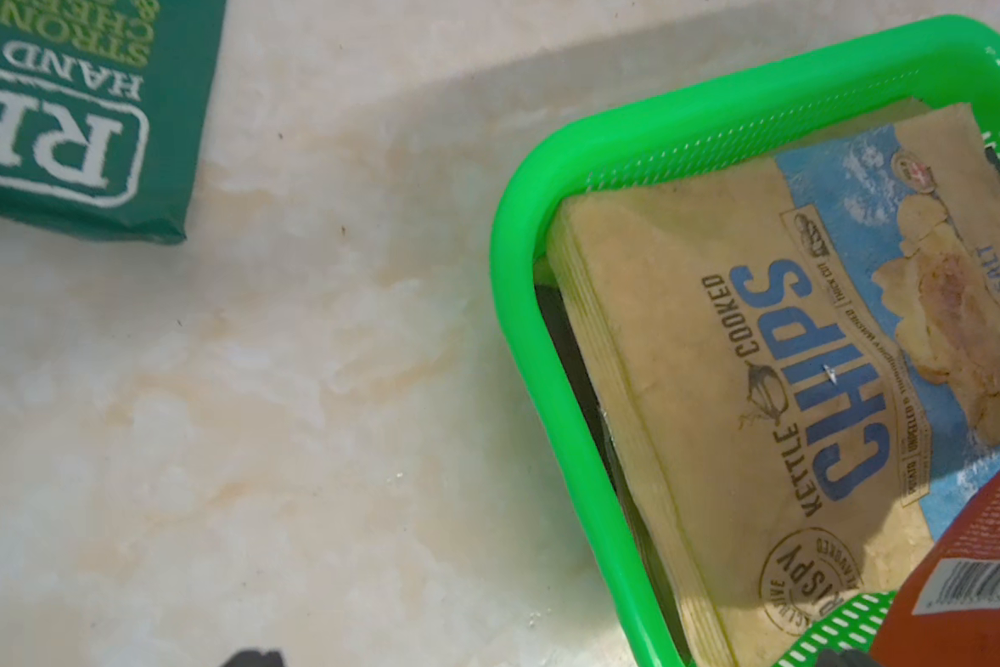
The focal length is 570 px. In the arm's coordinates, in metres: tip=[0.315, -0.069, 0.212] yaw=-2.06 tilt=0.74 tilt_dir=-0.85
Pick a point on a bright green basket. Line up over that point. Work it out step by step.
Bright green basket: at (696, 130)
Spot straight below the gripper: (406, 536)
Error right in the image ≈ 0.115 m
Error up in the image ≈ 0.173 m
Image right, in the arm's axes = (cos(yaw), sin(yaw)) = (cos(-2.06), sin(-2.06)) = (-0.470, -0.883)
Image up, in the arm's axes = (-sin(yaw), cos(yaw)) = (0.883, -0.470)
Move = error right * image right + error up * image up = 0.115 * (-0.470, -0.883) + 0.173 * (0.883, -0.470) = (0.099, -0.183) m
Target = tip + move = (0.315, -0.069) + (0.099, -0.183) = (0.414, -0.252) m
Distance to move = sqrt(0.099^2 + (-0.183)^2) = 0.208 m
Already lined up (within 0.02 m)? 0.208 >= 0.02, so no
